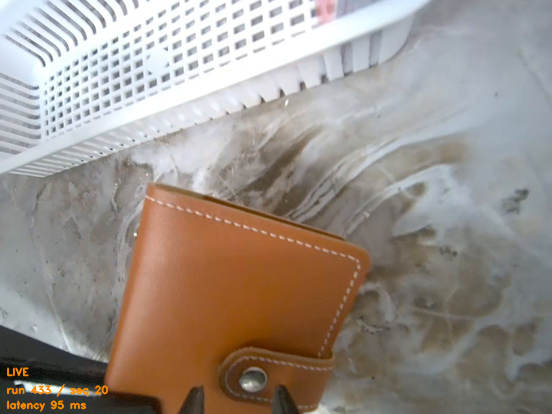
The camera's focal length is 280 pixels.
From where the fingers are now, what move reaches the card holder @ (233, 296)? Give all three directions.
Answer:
left: 0.0 inches, up: 1.2 inches, forward: 0.6 inches
